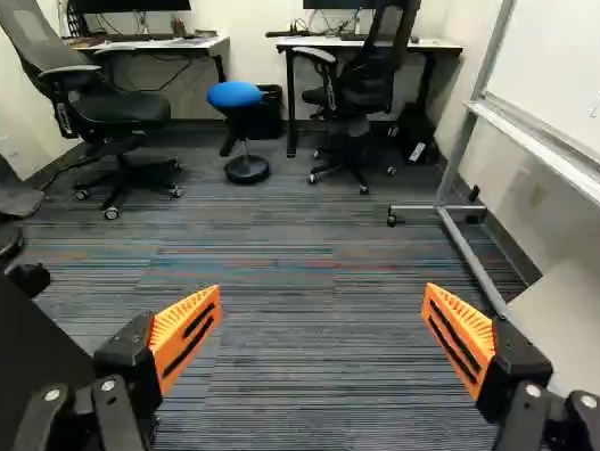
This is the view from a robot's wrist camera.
Give me the depth of the spot at pixel (189,107). Measure in centimetres. Format: JSON
Answer: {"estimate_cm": 262}
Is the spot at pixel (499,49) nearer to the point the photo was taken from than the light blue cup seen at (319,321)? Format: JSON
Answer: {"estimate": null}
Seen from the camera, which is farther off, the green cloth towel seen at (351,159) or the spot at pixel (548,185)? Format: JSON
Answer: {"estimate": null}
What's the distance to the spot at pixel (402,158) from the camera position? Measure in centimetres. Format: JSON
Answer: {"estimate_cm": 219}
